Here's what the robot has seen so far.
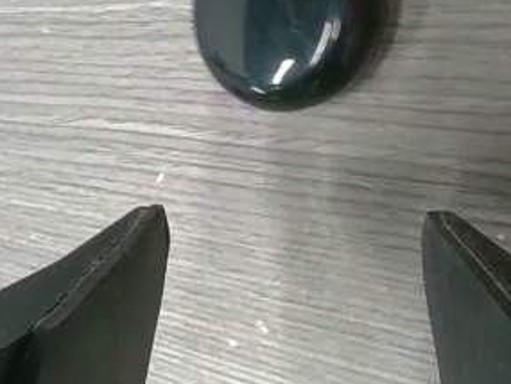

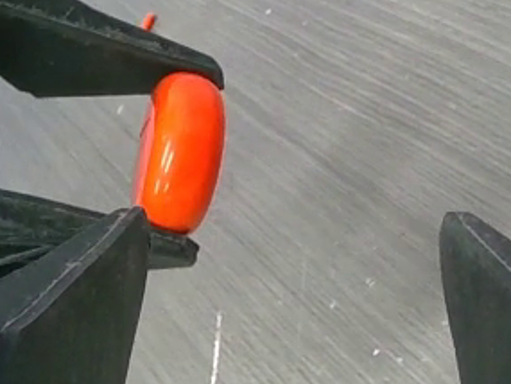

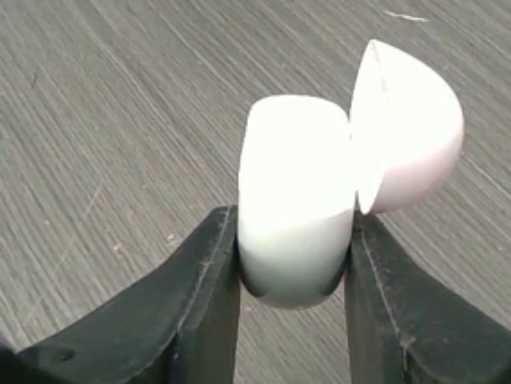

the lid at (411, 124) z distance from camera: 118 millimetres
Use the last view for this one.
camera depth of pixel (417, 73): 126 millimetres
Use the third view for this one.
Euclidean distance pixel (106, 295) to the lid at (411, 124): 195 millimetres
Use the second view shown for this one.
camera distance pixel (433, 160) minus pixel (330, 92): -57 millimetres
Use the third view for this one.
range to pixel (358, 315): 106 millimetres
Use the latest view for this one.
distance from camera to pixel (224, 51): 364 millimetres
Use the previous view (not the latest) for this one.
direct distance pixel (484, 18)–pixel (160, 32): 260 millimetres
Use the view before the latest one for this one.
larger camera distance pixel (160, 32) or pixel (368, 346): Pixel (160, 32)
